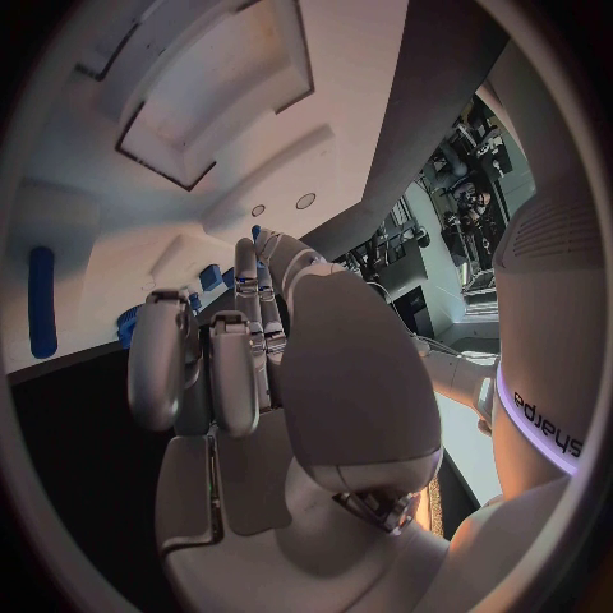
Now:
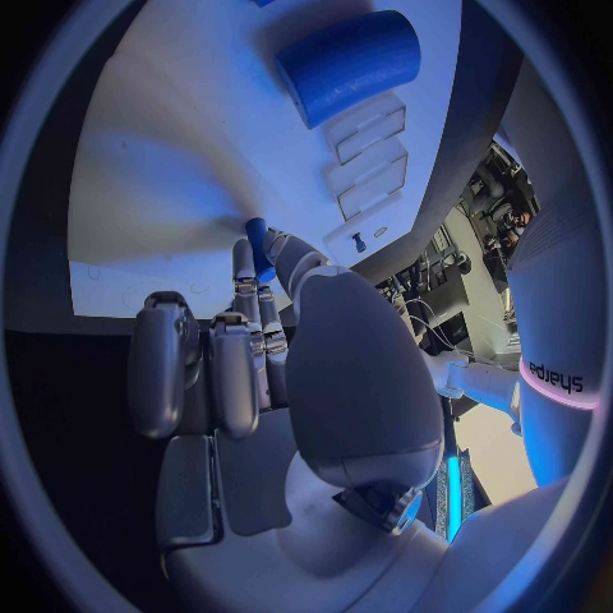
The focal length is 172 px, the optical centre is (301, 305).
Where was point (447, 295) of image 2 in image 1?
[406, 269]
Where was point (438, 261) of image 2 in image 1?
[397, 235]
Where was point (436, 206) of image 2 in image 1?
[397, 168]
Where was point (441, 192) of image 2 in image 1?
[406, 146]
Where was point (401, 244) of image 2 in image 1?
[350, 218]
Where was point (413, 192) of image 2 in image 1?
[358, 133]
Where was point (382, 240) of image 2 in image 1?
[317, 213]
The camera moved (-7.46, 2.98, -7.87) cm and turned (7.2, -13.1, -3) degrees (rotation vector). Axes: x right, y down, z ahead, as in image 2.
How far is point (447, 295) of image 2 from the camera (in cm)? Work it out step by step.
In image 1: (406, 269)
Lens distortion: too large to triangulate
Depth ≈ 118.7 cm
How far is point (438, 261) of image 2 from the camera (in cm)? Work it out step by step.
In image 1: (397, 235)
Lens distortion: too large to triangulate
Depth ≈ 123.2 cm
